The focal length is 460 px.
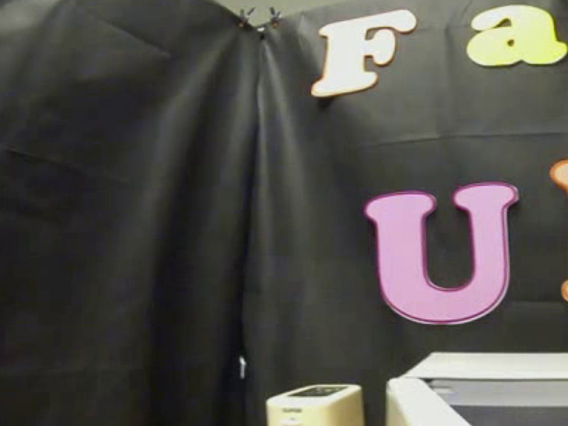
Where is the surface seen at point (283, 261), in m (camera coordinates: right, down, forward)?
(-0.002, 0.123, 1.009)

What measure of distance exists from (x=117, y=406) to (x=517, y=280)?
72.7 centimetres

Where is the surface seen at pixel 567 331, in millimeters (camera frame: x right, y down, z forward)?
(486, 211, 645)

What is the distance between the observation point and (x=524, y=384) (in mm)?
320

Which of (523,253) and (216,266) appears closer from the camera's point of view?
(523,253)

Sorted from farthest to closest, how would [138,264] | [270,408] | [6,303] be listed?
[138,264], [270,408], [6,303]

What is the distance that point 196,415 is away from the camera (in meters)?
0.79

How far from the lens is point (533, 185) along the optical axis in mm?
758

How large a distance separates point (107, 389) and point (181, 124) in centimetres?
62.0

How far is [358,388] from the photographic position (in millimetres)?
763

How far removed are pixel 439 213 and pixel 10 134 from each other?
77.3 centimetres

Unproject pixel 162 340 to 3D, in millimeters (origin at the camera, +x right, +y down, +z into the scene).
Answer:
(-227, 250, 778)

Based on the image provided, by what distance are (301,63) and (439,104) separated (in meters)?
0.45

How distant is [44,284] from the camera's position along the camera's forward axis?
0.60 m

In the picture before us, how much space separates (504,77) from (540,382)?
79.3 centimetres

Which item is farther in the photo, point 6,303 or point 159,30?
point 159,30

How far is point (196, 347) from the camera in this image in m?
0.84

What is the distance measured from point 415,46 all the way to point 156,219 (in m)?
0.75

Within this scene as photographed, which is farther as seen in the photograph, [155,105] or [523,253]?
[155,105]

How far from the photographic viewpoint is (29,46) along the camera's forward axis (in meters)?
0.65

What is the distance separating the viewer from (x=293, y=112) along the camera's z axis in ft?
3.76

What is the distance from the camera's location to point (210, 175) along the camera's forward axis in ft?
3.32

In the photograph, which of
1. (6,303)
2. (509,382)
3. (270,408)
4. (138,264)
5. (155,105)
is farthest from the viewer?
(155,105)
